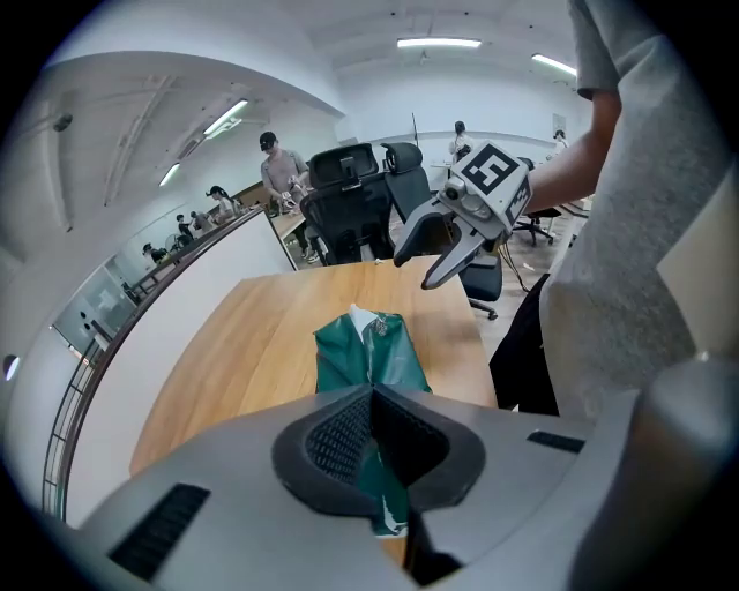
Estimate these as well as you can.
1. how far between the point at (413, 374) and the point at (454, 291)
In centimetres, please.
38.3 cm
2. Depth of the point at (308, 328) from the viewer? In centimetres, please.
46.1 cm
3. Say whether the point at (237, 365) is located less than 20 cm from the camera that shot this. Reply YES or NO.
NO
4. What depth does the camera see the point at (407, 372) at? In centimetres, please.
12.9 cm
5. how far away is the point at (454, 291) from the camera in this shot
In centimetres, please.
44.8 cm
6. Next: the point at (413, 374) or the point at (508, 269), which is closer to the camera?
The point at (413, 374)
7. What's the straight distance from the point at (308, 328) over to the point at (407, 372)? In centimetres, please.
38.7 cm
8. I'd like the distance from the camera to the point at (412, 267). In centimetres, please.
56.5 cm
